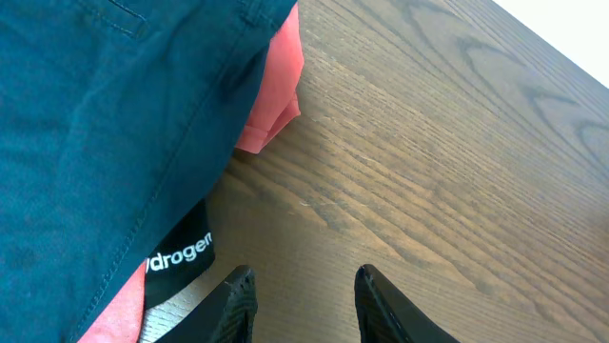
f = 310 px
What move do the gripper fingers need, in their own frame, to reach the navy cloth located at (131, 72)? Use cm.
9.8 centimeters left; 4.6 centimeters up; 10.8 centimeters forward.

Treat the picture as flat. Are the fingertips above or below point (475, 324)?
Above.

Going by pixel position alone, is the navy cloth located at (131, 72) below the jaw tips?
No.

